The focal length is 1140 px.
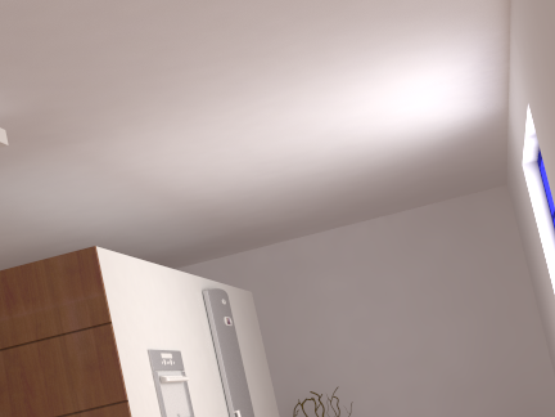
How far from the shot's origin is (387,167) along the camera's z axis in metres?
8.12

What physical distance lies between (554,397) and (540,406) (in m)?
0.14

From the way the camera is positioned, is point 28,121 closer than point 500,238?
Yes

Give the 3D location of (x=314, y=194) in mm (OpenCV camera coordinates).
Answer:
(273, -97, 8511)

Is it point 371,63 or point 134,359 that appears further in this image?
point 134,359

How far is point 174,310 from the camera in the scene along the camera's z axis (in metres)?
6.90

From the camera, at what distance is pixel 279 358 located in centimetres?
1028

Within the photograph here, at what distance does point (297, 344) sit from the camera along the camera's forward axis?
10261mm

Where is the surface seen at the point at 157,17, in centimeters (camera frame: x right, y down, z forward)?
(-45, -71, 431)

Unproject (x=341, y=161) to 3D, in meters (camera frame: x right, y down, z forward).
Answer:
(0.42, -0.31, 7.56)

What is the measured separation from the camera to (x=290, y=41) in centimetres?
493

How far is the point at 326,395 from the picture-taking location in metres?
10.1

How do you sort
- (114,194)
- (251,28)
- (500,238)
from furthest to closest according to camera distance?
(500,238) > (114,194) > (251,28)

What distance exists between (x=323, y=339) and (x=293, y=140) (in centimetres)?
388

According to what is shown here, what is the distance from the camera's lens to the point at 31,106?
499cm

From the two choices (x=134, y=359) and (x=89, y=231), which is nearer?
(x=134, y=359)

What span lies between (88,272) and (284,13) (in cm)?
189

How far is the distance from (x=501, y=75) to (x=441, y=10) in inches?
55.7

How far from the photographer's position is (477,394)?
990cm

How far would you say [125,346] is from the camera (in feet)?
19.1

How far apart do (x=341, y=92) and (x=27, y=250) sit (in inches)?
126

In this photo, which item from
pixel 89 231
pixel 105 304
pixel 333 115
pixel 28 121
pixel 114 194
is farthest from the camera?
pixel 89 231

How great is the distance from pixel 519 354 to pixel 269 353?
7.33 ft
